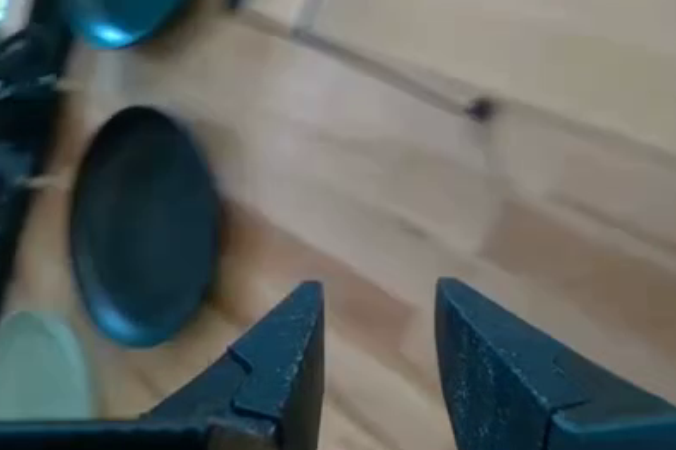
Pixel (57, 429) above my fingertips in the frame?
no

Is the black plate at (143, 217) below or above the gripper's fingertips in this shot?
above

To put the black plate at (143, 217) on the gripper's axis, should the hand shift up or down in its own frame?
down

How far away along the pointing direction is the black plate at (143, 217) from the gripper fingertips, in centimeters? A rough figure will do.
35 centimeters

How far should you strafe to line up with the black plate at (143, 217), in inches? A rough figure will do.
7 inches to the left

